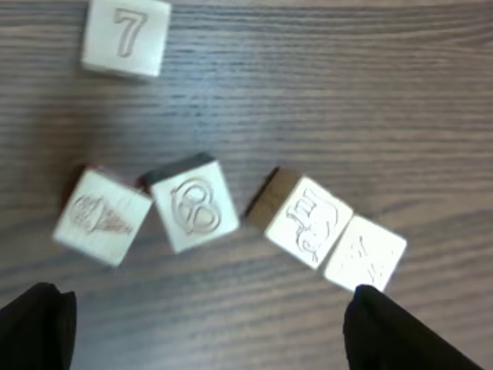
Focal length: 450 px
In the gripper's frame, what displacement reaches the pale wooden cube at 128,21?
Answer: You'd move 2.5 centimetres left, 4.0 centimetres up and 10.5 centimetres forward.
